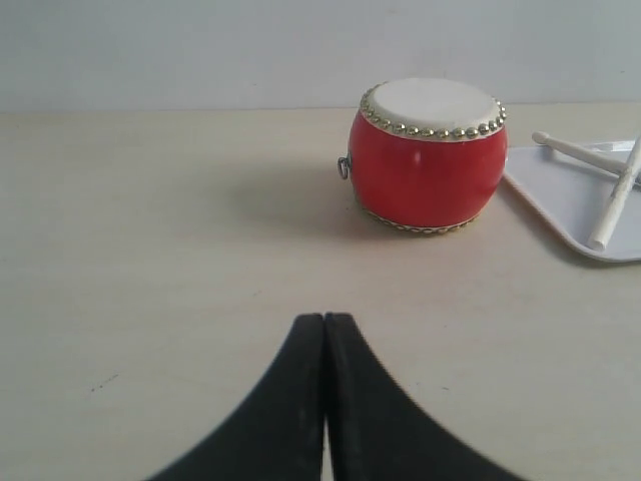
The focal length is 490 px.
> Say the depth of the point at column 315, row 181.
Close to 0.511 meters.
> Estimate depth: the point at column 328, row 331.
It's 0.104 meters away.
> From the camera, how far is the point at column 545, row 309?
Looks like 0.365 meters.
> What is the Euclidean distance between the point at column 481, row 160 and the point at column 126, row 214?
Around 0.315 meters, point to point.
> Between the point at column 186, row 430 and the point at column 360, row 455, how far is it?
Close to 0.251 meters.
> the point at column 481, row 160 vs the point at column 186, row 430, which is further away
The point at column 481, row 160 is farther.
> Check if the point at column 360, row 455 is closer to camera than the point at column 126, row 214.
Yes
